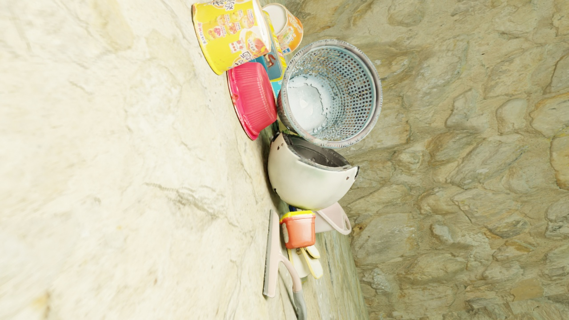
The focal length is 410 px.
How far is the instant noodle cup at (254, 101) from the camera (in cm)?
91.2
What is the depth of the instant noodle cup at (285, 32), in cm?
134.2
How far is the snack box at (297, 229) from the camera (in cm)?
94.0
